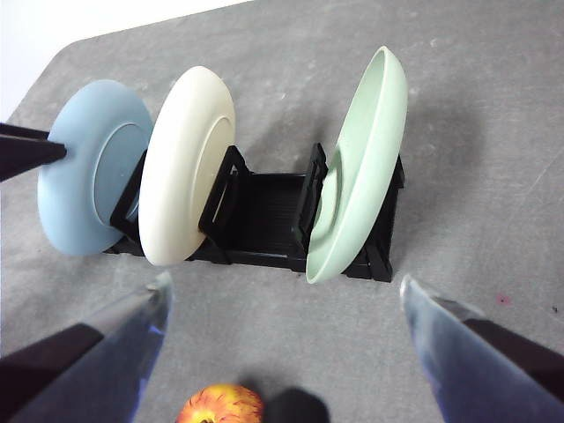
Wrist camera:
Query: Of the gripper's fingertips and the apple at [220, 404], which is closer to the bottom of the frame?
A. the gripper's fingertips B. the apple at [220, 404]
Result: B. the apple at [220, 404]
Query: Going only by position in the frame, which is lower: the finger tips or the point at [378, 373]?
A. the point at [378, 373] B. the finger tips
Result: A. the point at [378, 373]
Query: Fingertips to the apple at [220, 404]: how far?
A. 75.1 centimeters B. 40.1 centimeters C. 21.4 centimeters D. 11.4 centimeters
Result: C. 21.4 centimeters
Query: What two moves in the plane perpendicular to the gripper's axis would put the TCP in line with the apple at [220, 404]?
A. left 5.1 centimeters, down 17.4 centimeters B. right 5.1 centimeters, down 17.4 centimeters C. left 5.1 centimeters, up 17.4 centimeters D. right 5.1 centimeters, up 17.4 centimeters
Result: A. left 5.1 centimeters, down 17.4 centimeters
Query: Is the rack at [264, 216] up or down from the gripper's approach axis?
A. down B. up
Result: A. down
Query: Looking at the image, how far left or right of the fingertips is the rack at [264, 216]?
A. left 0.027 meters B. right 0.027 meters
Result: A. left 0.027 meters
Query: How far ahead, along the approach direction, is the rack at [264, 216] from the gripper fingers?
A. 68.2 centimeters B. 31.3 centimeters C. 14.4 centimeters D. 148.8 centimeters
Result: B. 31.3 centimeters
